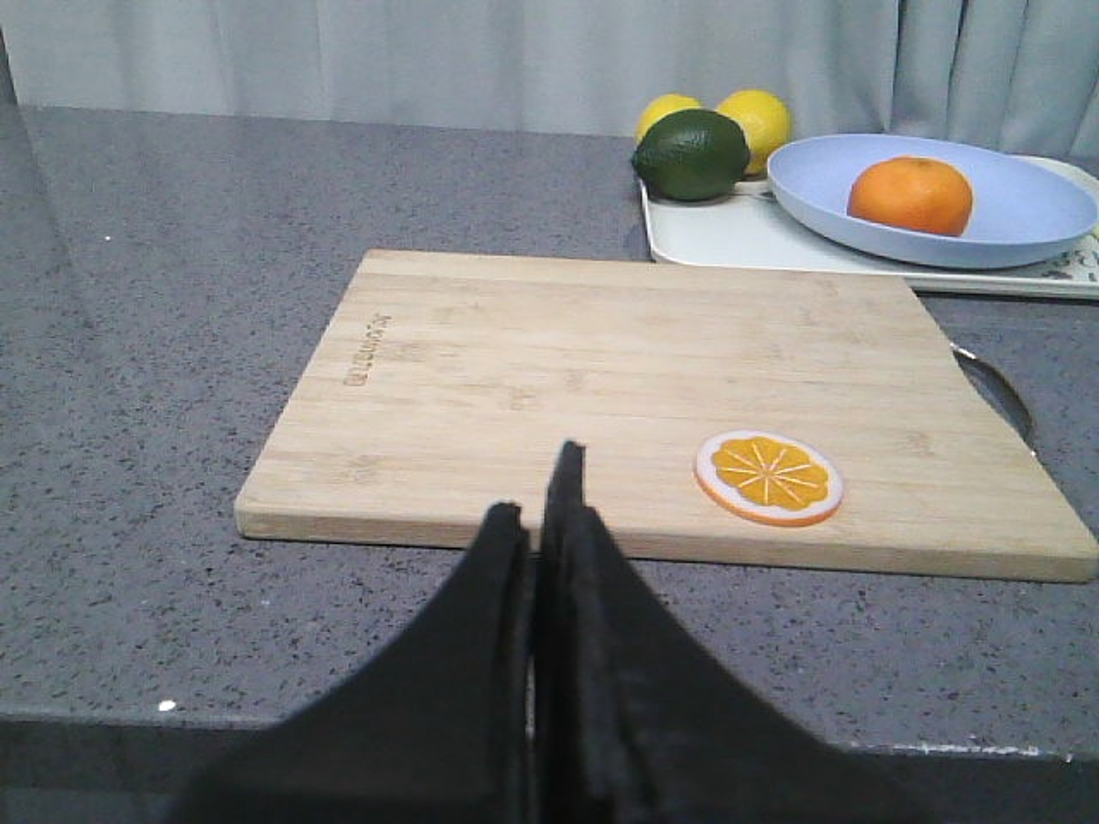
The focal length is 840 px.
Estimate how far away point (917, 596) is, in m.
0.316
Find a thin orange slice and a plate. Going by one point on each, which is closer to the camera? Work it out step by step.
Thin orange slice: at (765, 476), depth ≈ 34.1 cm
Plate: at (1032, 213), depth ≈ 62.6 cm
Comparison: 34.1 < 62.6
Answer: thin orange slice
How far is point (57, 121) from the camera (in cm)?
77.1
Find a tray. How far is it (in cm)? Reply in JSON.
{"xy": [742, 230], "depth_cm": 61.2}
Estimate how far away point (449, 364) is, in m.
0.410
